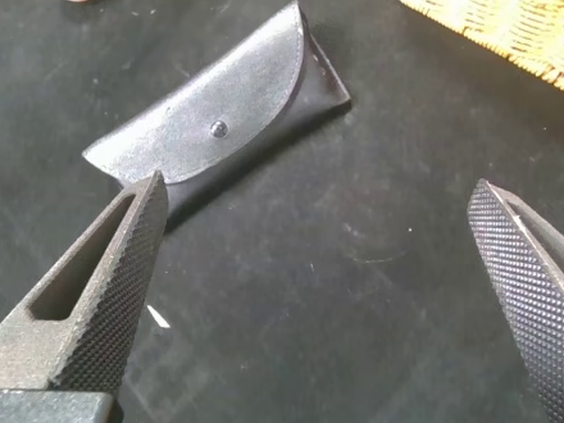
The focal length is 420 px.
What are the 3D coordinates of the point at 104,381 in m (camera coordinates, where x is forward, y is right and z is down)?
(0.085, -0.036, 0.035)

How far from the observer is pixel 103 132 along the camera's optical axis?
0.317 m

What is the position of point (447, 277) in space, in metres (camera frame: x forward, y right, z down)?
(0.233, 0.094, 0.037)

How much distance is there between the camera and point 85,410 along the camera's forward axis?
65 mm

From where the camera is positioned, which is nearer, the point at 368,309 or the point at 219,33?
the point at 368,309

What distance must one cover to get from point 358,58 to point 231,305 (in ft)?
0.593

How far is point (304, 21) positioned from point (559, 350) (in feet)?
0.736

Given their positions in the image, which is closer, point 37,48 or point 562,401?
point 562,401

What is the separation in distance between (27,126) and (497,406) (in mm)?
383

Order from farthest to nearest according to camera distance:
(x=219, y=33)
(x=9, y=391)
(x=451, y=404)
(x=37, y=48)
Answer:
(x=37, y=48)
(x=219, y=33)
(x=451, y=404)
(x=9, y=391)

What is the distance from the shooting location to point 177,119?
25.6 cm

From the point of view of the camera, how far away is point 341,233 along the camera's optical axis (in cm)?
25.3

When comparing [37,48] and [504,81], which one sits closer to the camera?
[504,81]

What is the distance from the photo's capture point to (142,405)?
0.255 metres

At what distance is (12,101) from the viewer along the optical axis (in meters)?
0.350

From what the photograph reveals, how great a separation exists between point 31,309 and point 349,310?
186 millimetres

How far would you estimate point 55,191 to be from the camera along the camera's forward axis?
31.6 cm

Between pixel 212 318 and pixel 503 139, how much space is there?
0.205 meters

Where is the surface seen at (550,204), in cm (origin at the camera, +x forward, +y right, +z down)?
(22.8, 15.0, -0.4)

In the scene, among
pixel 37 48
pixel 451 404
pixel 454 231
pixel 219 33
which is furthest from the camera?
pixel 37 48

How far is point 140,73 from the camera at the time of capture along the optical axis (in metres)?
0.320

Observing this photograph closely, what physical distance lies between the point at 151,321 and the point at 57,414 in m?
0.213

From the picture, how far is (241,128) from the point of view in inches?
9.86
